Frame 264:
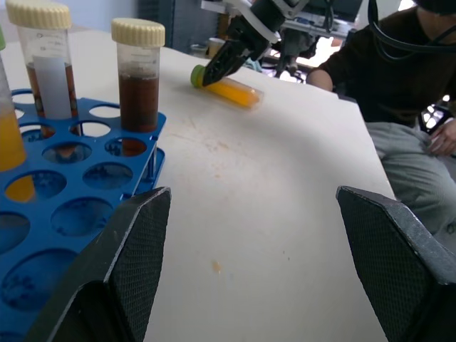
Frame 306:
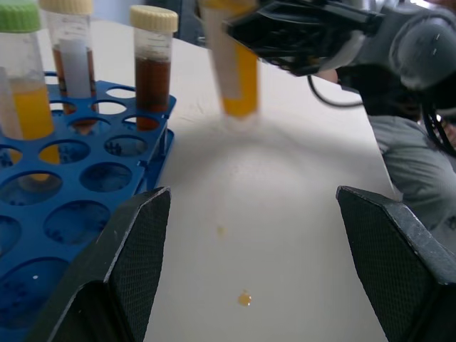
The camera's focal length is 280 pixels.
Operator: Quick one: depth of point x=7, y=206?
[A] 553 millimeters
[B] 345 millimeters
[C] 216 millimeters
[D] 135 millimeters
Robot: D
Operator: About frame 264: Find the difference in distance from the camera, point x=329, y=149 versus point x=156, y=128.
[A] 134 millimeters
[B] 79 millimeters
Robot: A
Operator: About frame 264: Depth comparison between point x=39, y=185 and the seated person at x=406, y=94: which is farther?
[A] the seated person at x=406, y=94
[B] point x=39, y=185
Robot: A
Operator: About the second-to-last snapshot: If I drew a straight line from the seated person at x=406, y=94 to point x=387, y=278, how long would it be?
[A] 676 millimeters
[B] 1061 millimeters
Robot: B
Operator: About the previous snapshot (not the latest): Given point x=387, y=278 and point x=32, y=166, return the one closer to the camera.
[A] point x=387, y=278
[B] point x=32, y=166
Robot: A
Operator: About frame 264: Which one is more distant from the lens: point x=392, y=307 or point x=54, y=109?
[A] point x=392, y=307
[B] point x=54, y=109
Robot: B
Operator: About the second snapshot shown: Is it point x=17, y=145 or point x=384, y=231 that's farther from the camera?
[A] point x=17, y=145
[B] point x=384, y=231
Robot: A
